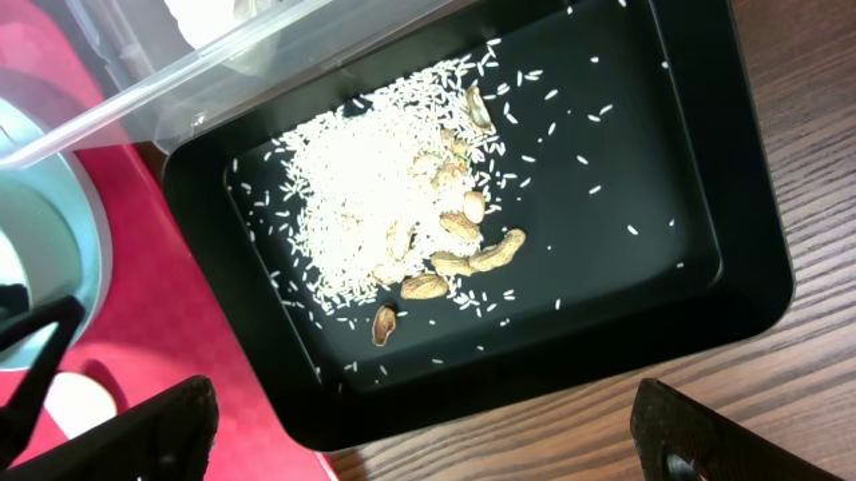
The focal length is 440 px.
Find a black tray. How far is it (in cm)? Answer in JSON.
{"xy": [649, 311], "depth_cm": 24.1}
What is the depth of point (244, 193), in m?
0.255
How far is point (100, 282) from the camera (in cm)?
26.2
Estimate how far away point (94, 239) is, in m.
0.256
